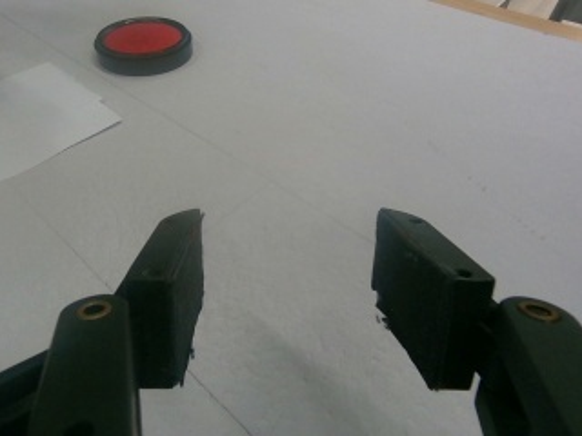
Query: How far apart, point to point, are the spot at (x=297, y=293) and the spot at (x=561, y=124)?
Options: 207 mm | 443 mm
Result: 207 mm
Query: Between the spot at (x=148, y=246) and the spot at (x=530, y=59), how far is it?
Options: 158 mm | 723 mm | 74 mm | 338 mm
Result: 338 mm
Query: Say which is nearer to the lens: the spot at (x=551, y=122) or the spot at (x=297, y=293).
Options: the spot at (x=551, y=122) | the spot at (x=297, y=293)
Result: the spot at (x=297, y=293)
